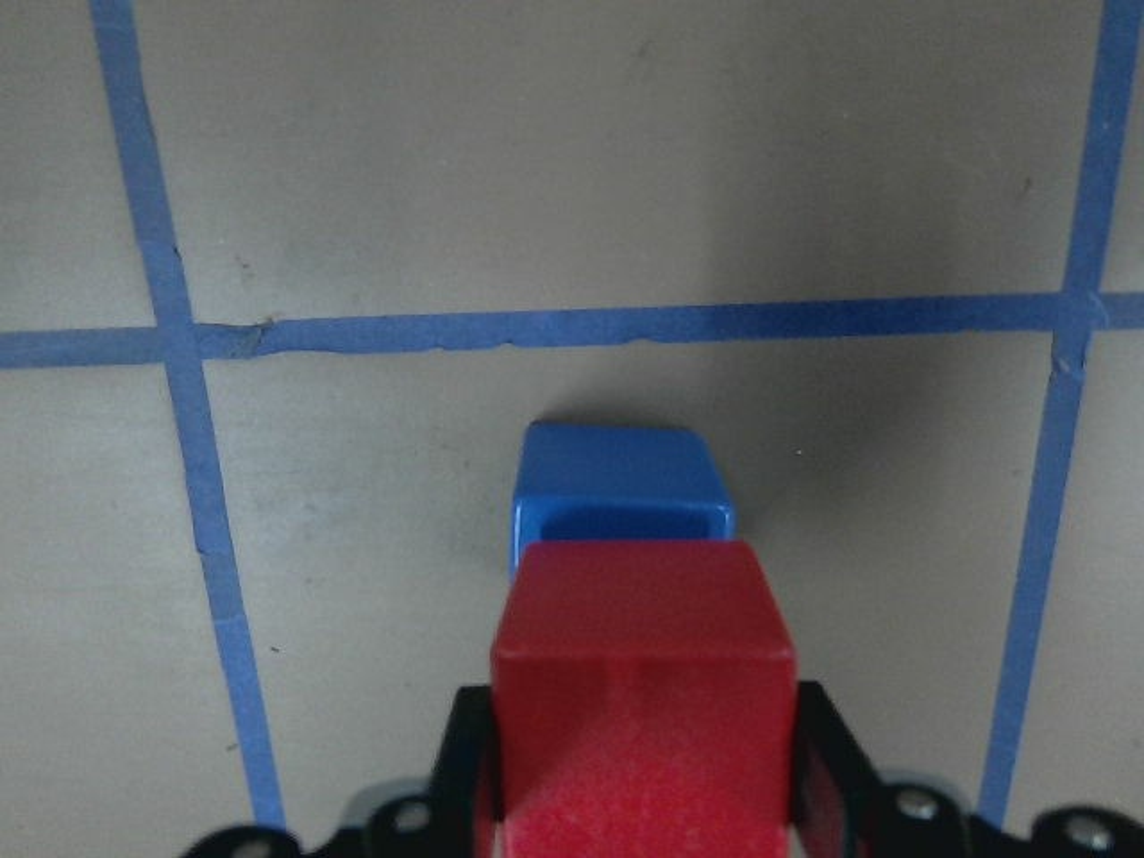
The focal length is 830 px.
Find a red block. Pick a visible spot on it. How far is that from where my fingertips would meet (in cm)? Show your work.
Where the fingertips would meet: at (636, 728), depth ≈ 16.0 cm
Red block: at (646, 653), depth ≈ 13.9 cm
Ahead = object depth - fingertip depth = 13.9 - 16.0 = -2.1 cm
Right of the fingertips ≈ 0.0 cm
Down from the fingertips ≈ -2.0 cm
Distance = sqrt(ahead^2 + right^2 + down^2) = sqrt((-2.1)^2 + 0.0^2 + (-2.0)^2) = 2.9 cm
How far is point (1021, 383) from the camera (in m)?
0.226
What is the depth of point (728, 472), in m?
0.233
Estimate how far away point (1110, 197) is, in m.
0.210
